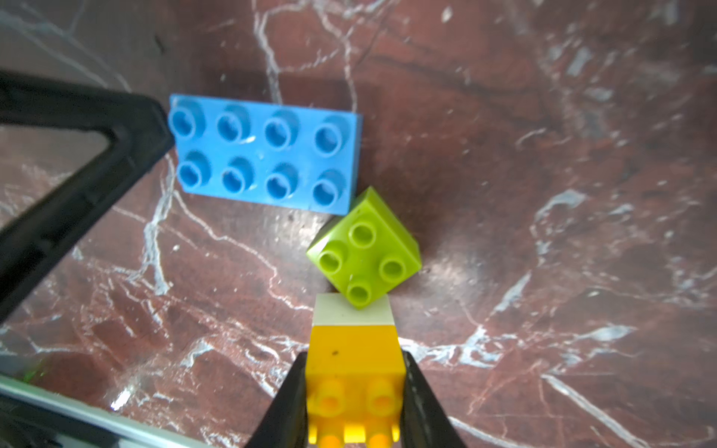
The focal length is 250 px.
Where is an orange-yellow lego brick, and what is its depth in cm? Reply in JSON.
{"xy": [354, 363], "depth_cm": 8.1}
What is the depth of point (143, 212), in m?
0.125
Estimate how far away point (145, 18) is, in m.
0.095
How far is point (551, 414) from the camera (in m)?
0.129
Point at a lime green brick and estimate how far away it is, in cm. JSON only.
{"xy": [362, 251], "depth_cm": 9.2}
